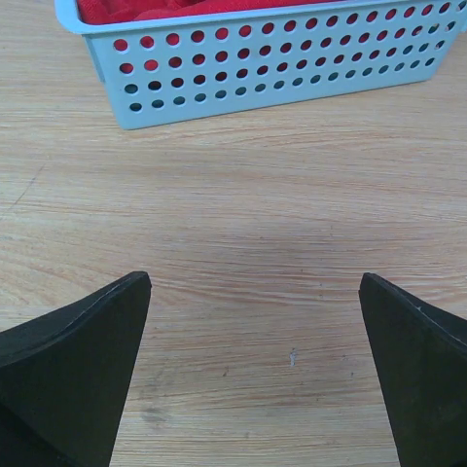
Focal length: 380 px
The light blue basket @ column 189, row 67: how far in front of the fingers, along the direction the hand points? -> 154 mm more.
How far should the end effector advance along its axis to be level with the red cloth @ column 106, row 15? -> 172 mm in the pointing direction.
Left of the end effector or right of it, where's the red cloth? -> The answer is left.
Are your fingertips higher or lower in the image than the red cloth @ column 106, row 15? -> The fingertips are lower in the image.
